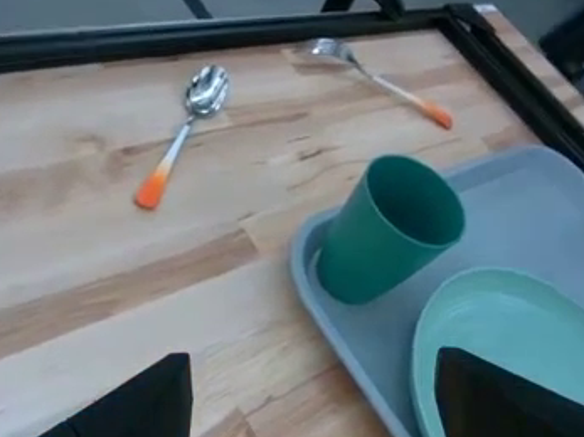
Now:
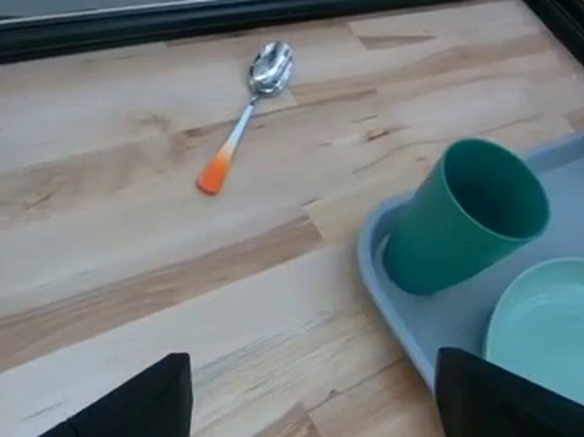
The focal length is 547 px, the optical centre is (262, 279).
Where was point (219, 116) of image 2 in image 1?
[156, 135]
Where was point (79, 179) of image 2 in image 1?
[15, 193]
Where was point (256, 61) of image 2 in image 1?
[192, 83]
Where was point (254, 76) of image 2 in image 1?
[191, 97]
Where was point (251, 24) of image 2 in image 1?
[187, 48]
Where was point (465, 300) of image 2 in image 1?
[394, 308]
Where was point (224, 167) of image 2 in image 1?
[161, 183]
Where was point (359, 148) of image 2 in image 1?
[292, 167]
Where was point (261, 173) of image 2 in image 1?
[198, 190]
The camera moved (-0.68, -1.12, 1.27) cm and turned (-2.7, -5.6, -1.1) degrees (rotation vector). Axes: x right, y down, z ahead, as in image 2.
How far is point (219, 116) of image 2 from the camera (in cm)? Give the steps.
Match in image 1: (156, 135)
Lens distortion: small
Without the rotation = (156, 135) rotated by (2.7, 5.6, 1.1) degrees = (213, 108)
Shift in y = 108 - 116 = -8 px, too small to triangulate
Depth by eye ≈ 44.3 cm
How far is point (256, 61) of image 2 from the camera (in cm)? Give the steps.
Match in image 1: (192, 83)
Lens distortion: small
Without the rotation = (192, 83) rotated by (2.7, 5.6, 1.1) degrees = (249, 54)
Shift in x = 249 - 256 = -7 px, too small to triangulate
Depth by eye ≈ 47.0 cm
